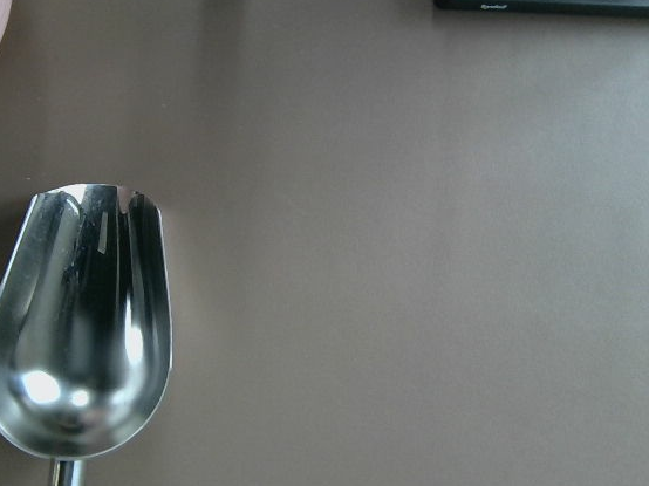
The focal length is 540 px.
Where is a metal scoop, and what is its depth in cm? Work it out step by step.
Pixel: (74, 329)
Edges: (46, 457), (126, 189)
Apparent size = √((126 − 46)² + (457 − 189)²) = 280 px
Physical size ≈ 14.8 cm
Distance from the camera = focal length × physical size ÷ apparent size = 540 × 14.8 ÷ 280 = 28.5 cm
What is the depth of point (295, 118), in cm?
32.7
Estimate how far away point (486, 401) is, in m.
0.340
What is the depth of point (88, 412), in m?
0.294
